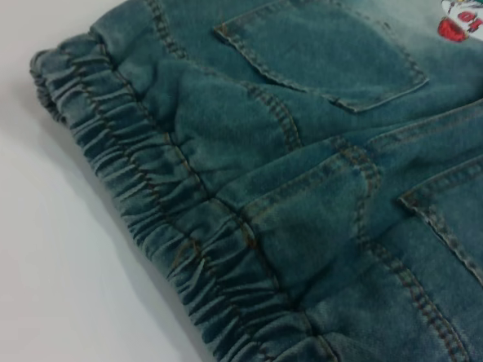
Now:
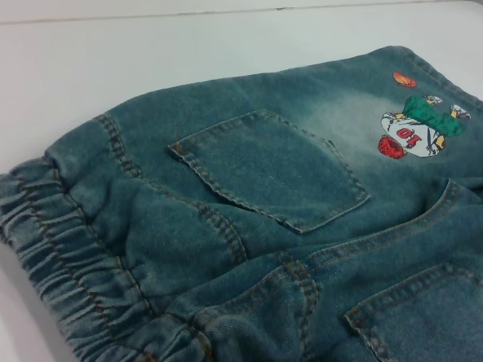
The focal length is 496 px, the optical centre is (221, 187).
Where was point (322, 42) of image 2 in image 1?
out of view
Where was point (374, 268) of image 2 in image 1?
[431, 149]
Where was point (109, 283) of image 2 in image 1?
[159, 160]
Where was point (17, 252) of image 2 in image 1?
[71, 128]
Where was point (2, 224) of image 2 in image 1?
[54, 100]
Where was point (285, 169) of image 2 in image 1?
[337, 52]
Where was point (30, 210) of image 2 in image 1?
[81, 86]
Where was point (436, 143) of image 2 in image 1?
out of view
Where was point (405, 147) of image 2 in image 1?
[466, 30]
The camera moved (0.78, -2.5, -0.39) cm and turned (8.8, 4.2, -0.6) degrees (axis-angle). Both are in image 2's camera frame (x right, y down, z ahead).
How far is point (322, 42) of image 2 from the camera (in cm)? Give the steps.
Same point in image 1: out of view, so can't triangulate
Estimated depth ≈ 55.8 cm
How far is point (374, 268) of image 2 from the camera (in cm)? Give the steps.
Same point in image 1: (431, 149)
Lens distortion: small
Corrected for the turn = (431, 149) rotated by (-8.8, -4.2, 0.6) degrees = (389, 227)
Disparity in y = 227 - 268 = -41 px
Pixels from centre = 227 - 187 = 40 px
Depth = (focal length · move down - pixels from centre · move ahead) / disparity = (496 · (-2.5) - 40 · (-0.39)) / (-41) = (-1240 - (-15.6)) / (-41) = -1224.4 / (-41) = 29.9 cm
